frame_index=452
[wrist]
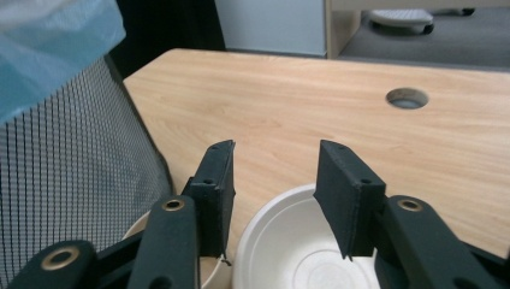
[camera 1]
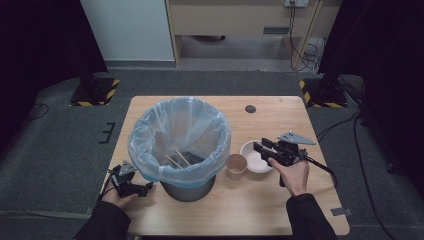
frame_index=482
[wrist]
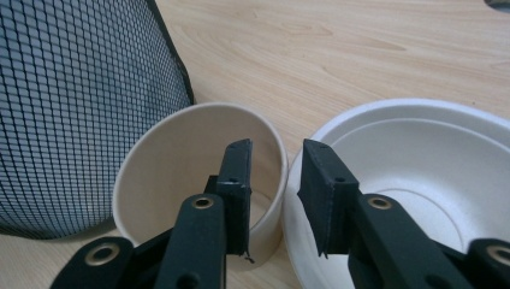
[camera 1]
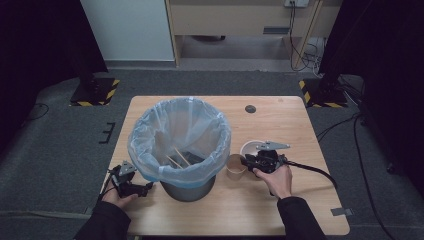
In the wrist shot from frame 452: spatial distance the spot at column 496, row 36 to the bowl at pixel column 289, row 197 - 190.3 cm.
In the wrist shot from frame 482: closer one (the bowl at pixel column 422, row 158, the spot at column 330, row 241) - The spot at column 330, row 241.
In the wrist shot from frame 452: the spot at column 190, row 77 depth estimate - 53.2 cm.
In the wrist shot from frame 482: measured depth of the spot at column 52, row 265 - 19.4 cm.
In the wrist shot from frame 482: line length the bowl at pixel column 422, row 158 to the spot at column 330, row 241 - 12.0 cm.
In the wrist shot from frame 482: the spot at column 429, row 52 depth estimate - 23.4 cm.
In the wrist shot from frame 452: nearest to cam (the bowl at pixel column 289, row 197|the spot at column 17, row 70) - The spot at column 17, row 70.
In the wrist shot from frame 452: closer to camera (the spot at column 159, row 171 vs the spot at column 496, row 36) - The spot at column 159, row 171.
